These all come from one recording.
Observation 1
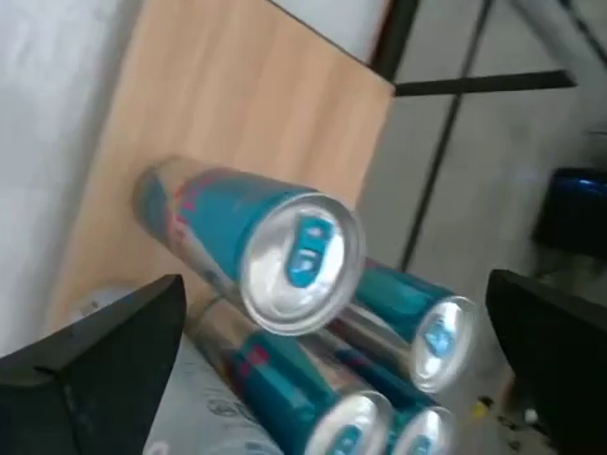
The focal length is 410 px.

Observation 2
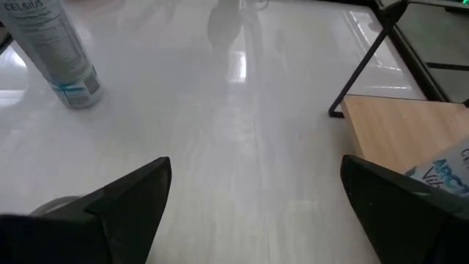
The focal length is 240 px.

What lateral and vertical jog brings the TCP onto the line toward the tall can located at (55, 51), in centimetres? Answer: left 20.5 / up 4.8
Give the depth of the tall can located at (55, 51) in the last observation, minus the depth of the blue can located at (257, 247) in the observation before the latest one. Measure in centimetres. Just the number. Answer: 11.1
